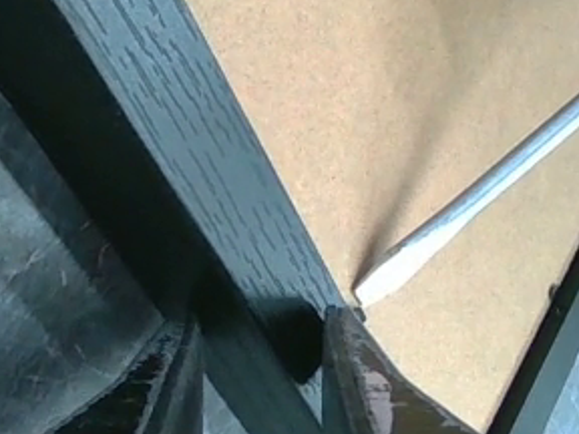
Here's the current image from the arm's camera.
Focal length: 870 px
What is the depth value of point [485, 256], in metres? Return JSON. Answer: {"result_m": 0.207}
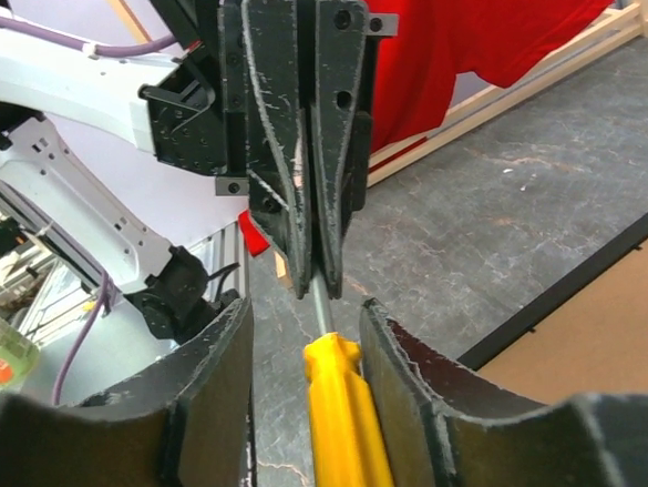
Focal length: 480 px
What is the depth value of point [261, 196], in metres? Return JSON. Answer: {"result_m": 0.236}
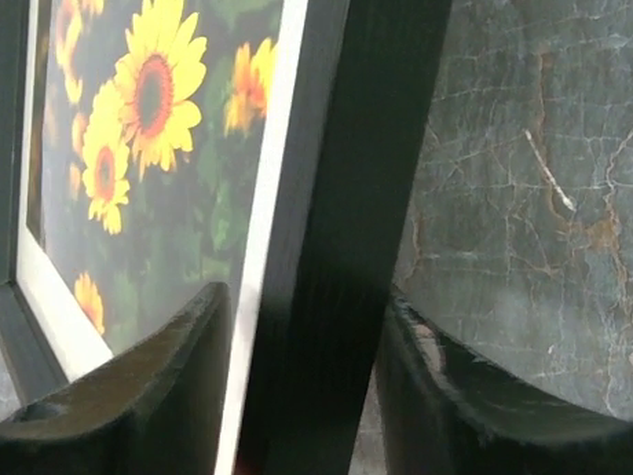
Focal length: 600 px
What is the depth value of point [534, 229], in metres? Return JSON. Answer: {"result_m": 0.223}
